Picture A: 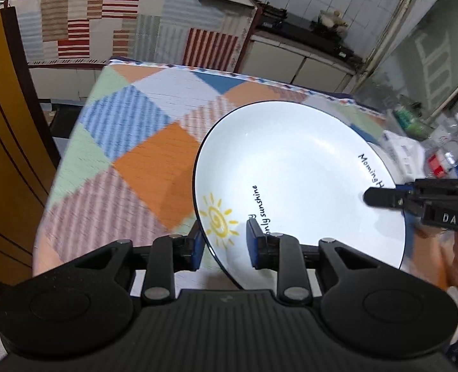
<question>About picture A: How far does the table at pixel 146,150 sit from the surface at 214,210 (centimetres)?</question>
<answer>~19.3cm.</answer>
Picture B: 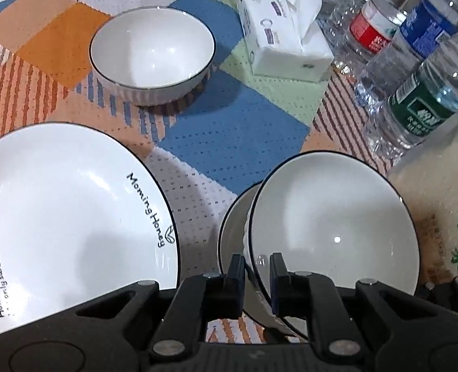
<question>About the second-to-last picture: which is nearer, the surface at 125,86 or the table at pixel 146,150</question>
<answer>The table at pixel 146,150.</answer>
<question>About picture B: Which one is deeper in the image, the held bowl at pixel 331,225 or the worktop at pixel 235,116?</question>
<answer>The worktop.</answer>
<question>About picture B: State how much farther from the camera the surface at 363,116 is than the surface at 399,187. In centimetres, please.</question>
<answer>~6.0cm.</answer>
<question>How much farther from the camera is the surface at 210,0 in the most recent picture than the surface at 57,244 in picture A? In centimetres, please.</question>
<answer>17.3cm.</answer>
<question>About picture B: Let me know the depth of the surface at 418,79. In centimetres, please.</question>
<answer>~23.9cm.</answer>
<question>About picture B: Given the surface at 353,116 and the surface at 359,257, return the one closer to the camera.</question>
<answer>The surface at 359,257.</answer>
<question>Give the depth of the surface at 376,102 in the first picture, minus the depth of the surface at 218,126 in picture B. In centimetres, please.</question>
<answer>70.5cm.</answer>
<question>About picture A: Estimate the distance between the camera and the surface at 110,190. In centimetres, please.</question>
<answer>~26.3cm.</answer>
